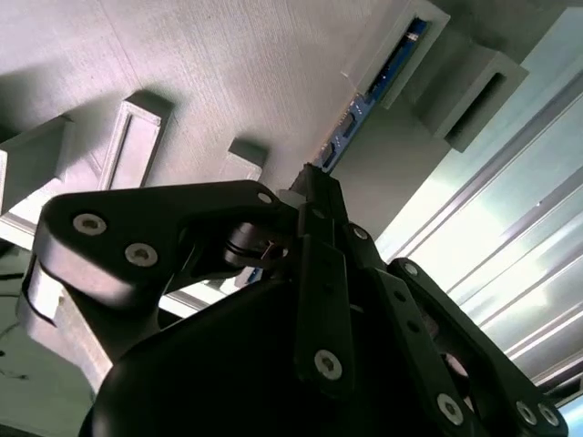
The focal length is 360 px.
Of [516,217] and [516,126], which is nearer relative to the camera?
[516,126]

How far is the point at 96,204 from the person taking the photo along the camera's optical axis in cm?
8.1

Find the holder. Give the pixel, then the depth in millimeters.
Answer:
[139, 138], 158 millimeters

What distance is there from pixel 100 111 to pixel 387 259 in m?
0.166

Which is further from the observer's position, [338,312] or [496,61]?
[496,61]

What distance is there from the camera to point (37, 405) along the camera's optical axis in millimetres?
1661

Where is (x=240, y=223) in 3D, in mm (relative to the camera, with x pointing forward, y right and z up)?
(107, -15, -2)

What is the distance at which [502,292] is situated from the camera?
0.219 m

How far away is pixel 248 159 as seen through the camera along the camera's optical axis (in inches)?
6.28

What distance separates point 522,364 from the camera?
9.97 inches

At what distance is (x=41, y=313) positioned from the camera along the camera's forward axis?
78mm

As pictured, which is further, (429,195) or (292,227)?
(429,195)

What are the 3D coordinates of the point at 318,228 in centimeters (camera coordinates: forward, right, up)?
(11.3, 0.9, -0.4)

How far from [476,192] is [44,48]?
209 mm

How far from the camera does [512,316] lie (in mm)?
229

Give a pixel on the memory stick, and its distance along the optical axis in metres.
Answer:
(355, 115), 0.147 metres

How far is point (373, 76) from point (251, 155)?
61 mm

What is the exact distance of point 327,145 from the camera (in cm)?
16.3

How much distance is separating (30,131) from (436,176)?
18.3 centimetres
